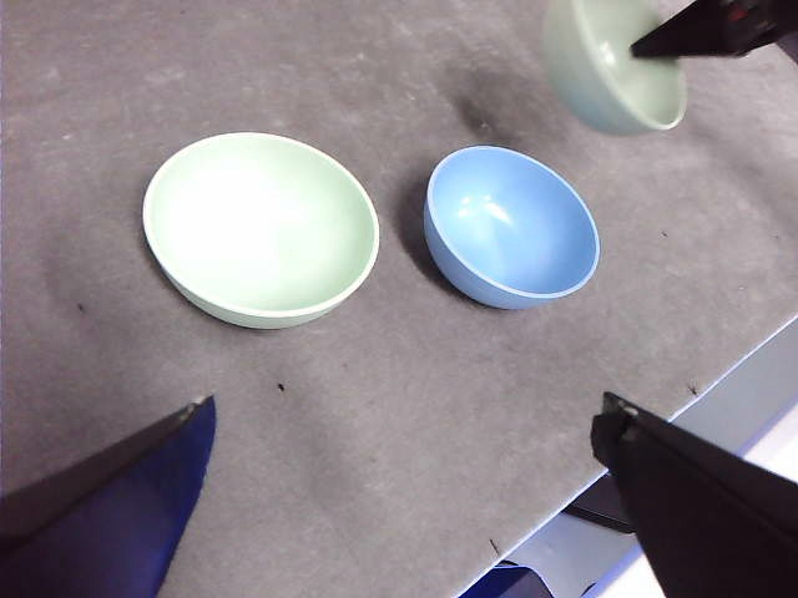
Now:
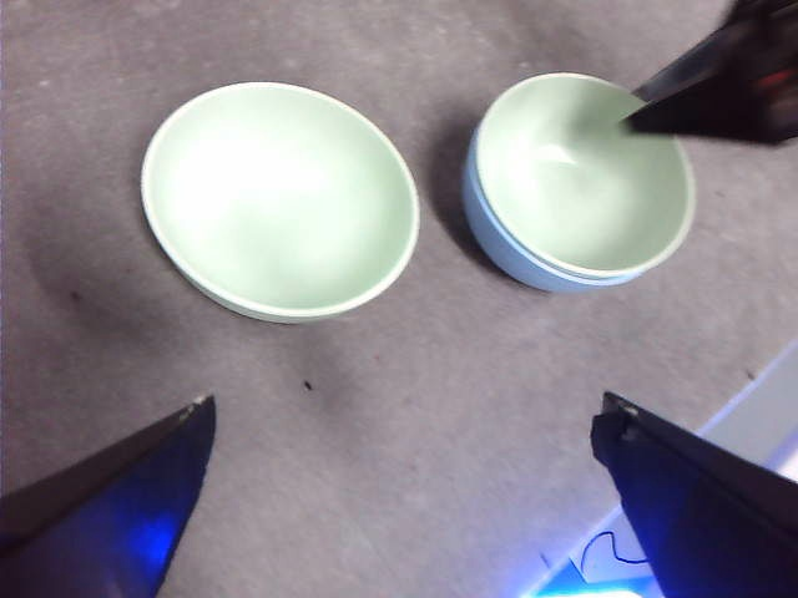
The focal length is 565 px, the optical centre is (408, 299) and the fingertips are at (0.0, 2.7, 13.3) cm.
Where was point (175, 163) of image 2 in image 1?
[172, 197]
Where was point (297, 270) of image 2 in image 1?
[276, 283]
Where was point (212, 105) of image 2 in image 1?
[206, 150]
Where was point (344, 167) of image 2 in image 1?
[320, 203]
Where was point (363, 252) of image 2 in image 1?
[334, 268]
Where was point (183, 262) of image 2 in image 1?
[177, 275]
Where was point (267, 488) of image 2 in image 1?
[240, 473]
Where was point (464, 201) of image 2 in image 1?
[425, 233]
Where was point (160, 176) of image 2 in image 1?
[158, 206]
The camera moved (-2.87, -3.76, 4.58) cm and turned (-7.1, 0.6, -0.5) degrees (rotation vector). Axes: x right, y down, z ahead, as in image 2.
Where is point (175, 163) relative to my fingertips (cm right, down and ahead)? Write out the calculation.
Same point in image 1: (172, 197)
Lens distortion: small
Corrected for the turn = (172, 197) rotated by (7.1, -0.6, 0.5) degrees = (159, 120)
Disparity in y = 120 - 163 = -43 px
Pixels from centre = 120 - 299 = -179 px
Depth = (focal length * move down - pixels from centre * move ahead) / disparity = (565 * (-3.76) - (-179) * 4.58) / (-43) = (-2124.4 - (-819.82)) / (-43) = -1304.58 / (-43) = 30.3 cm
Right of the camera = (x - centre x) * depth / focal length = (175 - 408) * 30.3 / 565 = -12.5 cm
Down from the camera = (y - centre y) * depth / focal length = (163 - 299) * 30.3 / 565 = -7.3 cm
Offset = (right, down, depth) - fingertips = (-12.5, -7.3, 30.3) - (0.0, 2.7, 13.3) = (-12.5, -10.0, 17.0) cm
Would closing now pinch that exact spot? no
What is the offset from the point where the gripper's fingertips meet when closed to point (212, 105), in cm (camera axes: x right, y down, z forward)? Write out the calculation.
Same point in image 1: (206, 150)
Lens distortion: small
Corrected for the turn = (206, 150) rotated by (7.1, -0.6, 0.5) degrees = (192, 70)
Disparity in y = 70 - 105 = -35 px
Pixels from centre = 70 - 299 = -229 px
Depth = (focal length * move down - pixels from centre * move ahead) / disparity = (565 * (-3.76) - (-229) * 4.58) / (-35) = (-2124.4 - (-1048.82)) / (-35) = -1075.58 / (-35) = 30.7 cm
Right of the camera = (x - centre x) * depth / focal length = (212 - 408) * 30.7 / 565 = -10.6 cm
Down from the camera = (y - centre y) * depth / focal length = (105 - 299) * 30.7 / 565 = -10.5 cm
Offset = (right, down, depth) - fingertips = (-10.6, -10.5, 30.7) - (0.0, 2.7, 13.3) = (-10.6, -13.2, 17.4) cm
Would closing now pinch that exact spot? no
